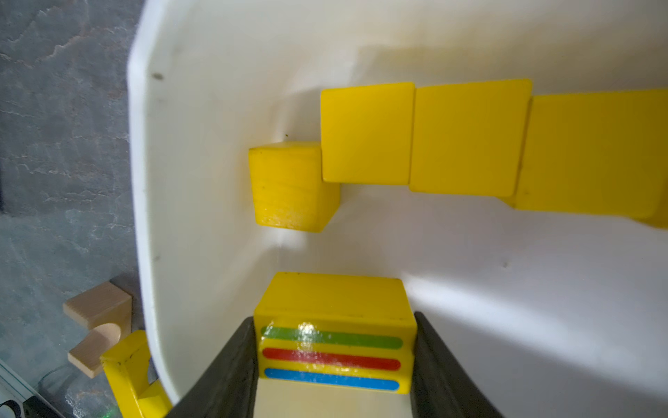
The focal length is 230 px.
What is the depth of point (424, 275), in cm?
11.3
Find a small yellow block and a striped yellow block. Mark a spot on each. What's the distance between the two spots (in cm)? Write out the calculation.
Small yellow block: at (469, 118), depth ≈ 6.9 cm
Striped yellow block: at (337, 327), depth ≈ 7.9 cm
Difference in the image plane ≈ 7.3 cm
Depth difference = 7.9 - 6.9 = 1.0 cm
Distance = sqrt(difference in the image plane^2 + depth difference^2) = sqrt(7.3^2 + 1.0^2) = 7.4 cm
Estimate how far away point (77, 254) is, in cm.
20.8
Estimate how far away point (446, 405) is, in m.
0.064
